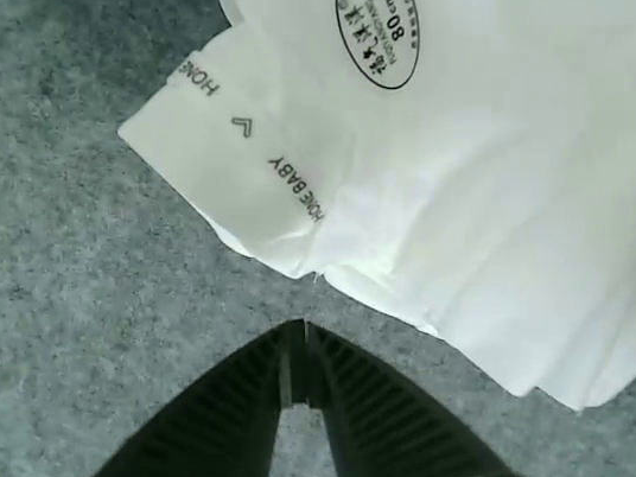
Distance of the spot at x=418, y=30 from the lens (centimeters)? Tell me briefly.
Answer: In camera coordinates, the spot at x=418, y=30 has a depth of 14.8 cm.
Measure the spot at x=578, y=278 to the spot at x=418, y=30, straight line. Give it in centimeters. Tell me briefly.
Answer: The real-world distance between the spot at x=578, y=278 and the spot at x=418, y=30 is approximately 9.7 cm.
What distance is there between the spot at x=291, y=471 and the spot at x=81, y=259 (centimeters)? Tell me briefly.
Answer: The distance from the spot at x=291, y=471 to the spot at x=81, y=259 is 11.5 cm.
